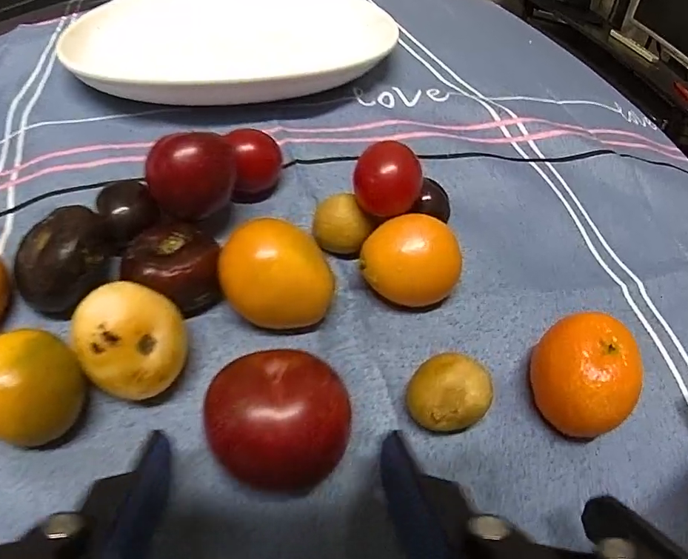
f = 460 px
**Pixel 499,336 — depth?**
0.178 metres.

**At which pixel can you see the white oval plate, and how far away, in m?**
230,38, 0.328 metres

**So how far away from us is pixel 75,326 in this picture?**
0.122 metres.

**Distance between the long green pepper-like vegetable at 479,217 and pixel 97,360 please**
I don't see a long green pepper-like vegetable.

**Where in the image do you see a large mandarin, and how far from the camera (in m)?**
587,375, 0.135 metres

